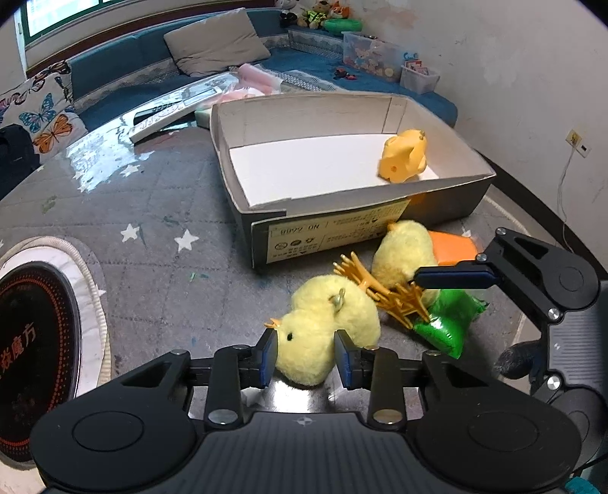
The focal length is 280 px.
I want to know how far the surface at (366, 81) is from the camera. 130.7cm
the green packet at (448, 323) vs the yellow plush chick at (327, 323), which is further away the green packet
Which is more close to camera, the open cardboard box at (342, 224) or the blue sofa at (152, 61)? the open cardboard box
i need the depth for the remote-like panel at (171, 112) 33.1cm
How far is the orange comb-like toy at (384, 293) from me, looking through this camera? 19.7cm
